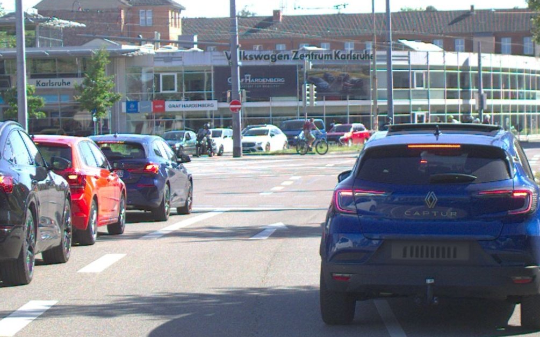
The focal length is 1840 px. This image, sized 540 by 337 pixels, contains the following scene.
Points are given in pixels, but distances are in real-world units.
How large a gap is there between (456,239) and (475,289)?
40 centimetres

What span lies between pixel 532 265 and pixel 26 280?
240 inches

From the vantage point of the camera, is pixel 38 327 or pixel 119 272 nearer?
pixel 38 327

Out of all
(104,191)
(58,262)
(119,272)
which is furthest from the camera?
(104,191)

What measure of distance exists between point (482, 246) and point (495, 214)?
0.27 metres

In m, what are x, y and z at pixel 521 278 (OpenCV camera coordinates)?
(1.86, 0.81, 13.67)

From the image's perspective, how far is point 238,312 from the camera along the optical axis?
15754mm

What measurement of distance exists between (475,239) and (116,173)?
1162 centimetres

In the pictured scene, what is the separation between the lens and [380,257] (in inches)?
546

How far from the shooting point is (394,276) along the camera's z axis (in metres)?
13.8

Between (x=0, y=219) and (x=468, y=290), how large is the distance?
210 inches

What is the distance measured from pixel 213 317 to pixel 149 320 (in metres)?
0.60

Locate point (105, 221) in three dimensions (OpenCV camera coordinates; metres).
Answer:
(-2.14, 0.68, 23.83)

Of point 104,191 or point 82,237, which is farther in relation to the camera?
point 104,191

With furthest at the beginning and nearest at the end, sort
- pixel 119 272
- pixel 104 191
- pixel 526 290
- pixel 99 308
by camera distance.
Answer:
pixel 104 191
pixel 119 272
pixel 99 308
pixel 526 290

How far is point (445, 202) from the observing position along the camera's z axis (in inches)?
538

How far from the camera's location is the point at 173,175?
3026 cm

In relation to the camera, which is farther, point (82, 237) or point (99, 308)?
point (82, 237)

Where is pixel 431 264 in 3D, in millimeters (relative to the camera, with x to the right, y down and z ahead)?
(1199, 708, 13764)

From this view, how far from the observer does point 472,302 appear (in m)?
14.3

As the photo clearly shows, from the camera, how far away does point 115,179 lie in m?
24.5

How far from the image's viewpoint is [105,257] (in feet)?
71.7

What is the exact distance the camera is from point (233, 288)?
18.0 metres
